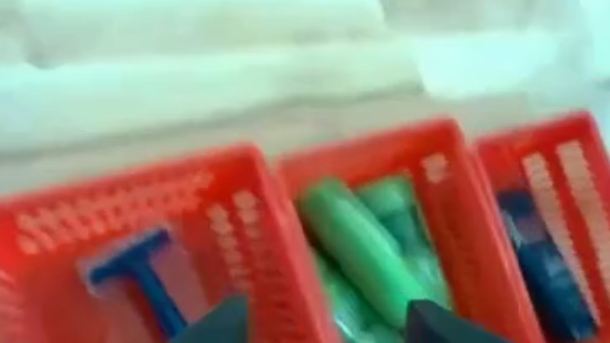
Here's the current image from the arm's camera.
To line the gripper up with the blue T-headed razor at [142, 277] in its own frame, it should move 7.5 centimeters to the left and 5.6 centimeters down.
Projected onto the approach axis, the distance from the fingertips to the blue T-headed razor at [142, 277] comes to 13.6 centimeters.
